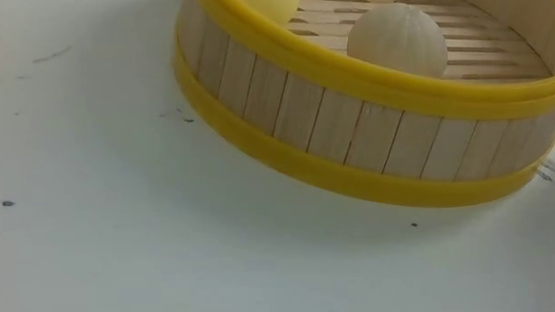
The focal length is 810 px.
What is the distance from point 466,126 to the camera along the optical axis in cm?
36.4

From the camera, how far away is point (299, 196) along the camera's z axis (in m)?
0.377

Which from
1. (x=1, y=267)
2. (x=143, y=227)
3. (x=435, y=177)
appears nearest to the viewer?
(x=1, y=267)

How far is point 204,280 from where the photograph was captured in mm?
322

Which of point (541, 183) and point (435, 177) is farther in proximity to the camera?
point (541, 183)

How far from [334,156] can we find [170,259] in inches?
3.73

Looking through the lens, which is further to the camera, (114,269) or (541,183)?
(541,183)

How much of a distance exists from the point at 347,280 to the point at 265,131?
0.282 ft

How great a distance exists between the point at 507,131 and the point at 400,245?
2.91 inches

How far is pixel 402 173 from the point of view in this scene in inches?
14.86

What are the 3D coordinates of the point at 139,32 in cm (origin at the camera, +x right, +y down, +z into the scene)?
(-7.7, -6.9, 46.3)

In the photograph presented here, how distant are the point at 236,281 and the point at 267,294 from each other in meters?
0.014

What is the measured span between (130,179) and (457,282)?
0.495 ft

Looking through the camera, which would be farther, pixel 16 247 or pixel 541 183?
pixel 541 183

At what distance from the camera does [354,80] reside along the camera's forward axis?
352 millimetres

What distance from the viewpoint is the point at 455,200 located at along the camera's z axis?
0.393 m

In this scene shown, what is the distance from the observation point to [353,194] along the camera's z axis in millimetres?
385

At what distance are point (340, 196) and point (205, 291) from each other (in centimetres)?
9.5

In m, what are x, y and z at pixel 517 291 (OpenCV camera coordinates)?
(0.107, 0.061, 0.356)

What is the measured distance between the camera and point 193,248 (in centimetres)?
33.5

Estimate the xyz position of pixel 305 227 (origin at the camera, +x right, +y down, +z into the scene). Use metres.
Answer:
(0.012, 0.032, 0.360)

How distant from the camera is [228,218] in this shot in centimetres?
35.4

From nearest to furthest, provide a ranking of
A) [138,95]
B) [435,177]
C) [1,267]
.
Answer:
1. [1,267]
2. [435,177]
3. [138,95]
